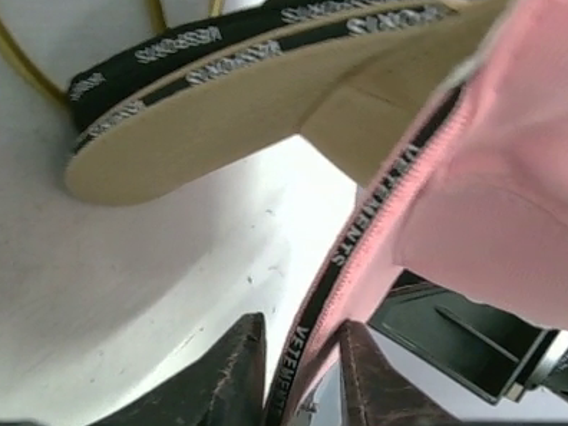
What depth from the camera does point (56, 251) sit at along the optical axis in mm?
186

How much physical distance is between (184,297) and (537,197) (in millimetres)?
200

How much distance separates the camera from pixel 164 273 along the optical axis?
0.25m

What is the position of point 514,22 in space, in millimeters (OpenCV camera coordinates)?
(35, -29, 86)

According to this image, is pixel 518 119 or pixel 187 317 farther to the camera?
pixel 187 317

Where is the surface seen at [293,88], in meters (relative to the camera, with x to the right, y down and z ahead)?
(0.002, -0.026, 0.123)

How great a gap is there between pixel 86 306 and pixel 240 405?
120 mm

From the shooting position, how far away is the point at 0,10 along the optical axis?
15.4 cm

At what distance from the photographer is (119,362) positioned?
0.23 meters

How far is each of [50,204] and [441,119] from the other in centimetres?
13.1

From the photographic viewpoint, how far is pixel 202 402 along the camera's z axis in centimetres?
8.7

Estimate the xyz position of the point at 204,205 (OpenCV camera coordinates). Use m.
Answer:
(-0.038, -0.003, 0.279)

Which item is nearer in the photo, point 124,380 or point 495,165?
point 495,165

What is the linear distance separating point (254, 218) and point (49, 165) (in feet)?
0.57

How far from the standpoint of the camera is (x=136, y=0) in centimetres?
20.6

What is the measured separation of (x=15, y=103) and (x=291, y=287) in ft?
0.99

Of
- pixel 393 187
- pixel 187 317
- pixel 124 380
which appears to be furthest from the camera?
pixel 187 317

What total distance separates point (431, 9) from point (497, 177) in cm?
3.4

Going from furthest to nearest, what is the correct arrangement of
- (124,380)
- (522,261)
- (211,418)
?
1. (124,380)
2. (522,261)
3. (211,418)

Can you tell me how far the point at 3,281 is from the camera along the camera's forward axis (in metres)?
0.17

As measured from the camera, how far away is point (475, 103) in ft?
0.32

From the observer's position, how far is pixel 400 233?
0.418 feet

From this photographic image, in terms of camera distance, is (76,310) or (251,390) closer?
(251,390)
